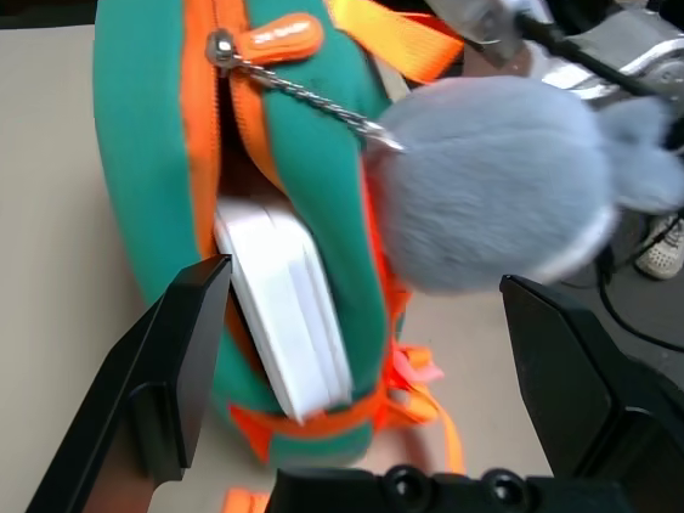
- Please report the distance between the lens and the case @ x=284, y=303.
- 155mm
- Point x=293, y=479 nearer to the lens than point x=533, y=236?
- yes
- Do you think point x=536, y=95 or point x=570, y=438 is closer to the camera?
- point x=570, y=438
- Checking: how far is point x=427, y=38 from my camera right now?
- 177mm
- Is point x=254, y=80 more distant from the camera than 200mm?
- no
